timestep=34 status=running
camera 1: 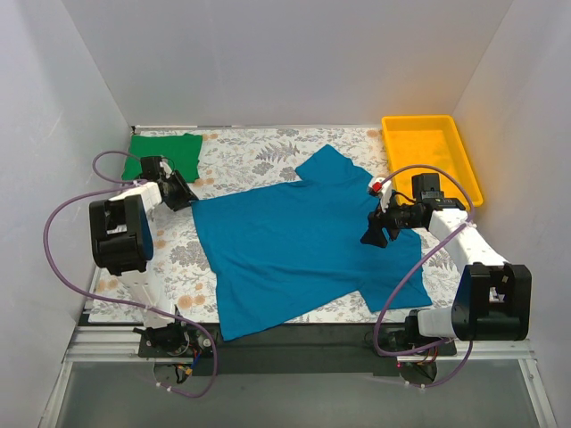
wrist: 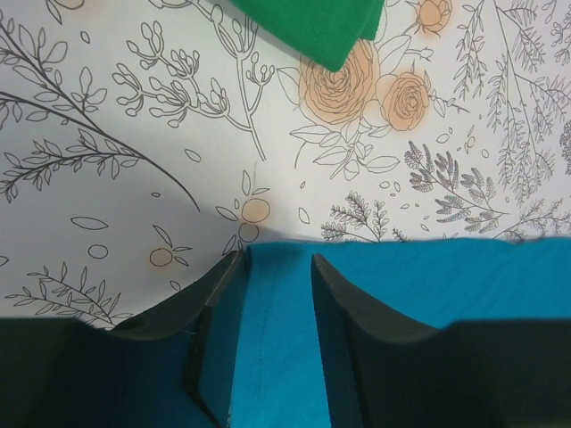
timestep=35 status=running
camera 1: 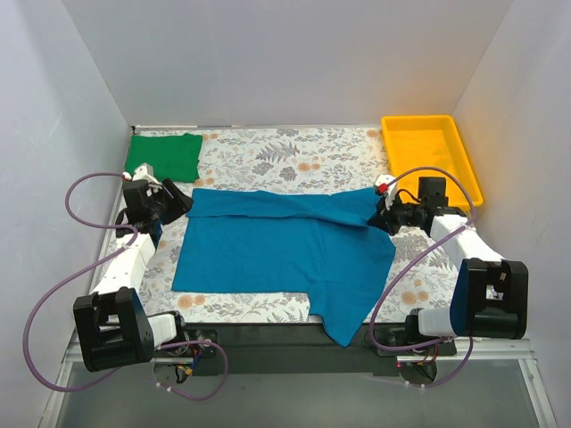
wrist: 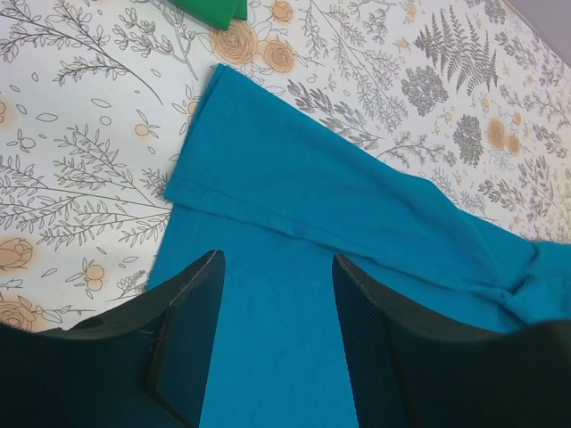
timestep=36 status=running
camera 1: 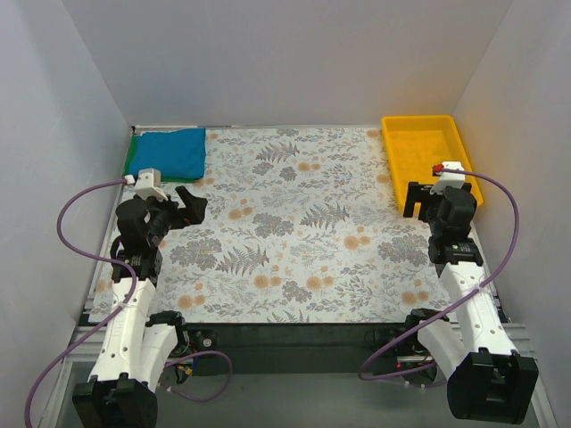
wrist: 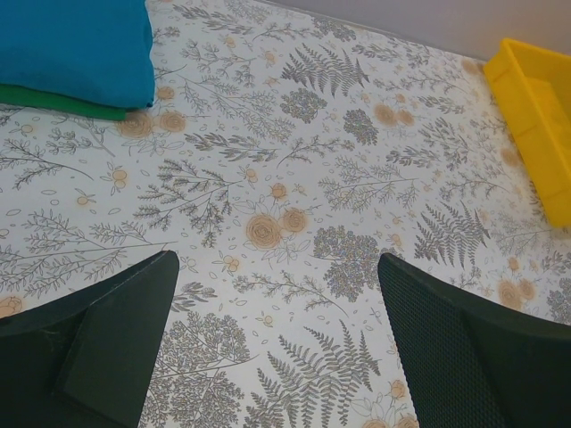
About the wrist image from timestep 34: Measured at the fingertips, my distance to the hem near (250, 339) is 1.8 inches.
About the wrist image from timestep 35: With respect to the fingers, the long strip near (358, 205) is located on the right.
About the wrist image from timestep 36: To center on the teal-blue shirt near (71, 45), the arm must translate left.
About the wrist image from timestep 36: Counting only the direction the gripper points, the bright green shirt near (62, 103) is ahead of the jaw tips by 8.6 inches.
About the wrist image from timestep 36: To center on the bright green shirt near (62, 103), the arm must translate left.
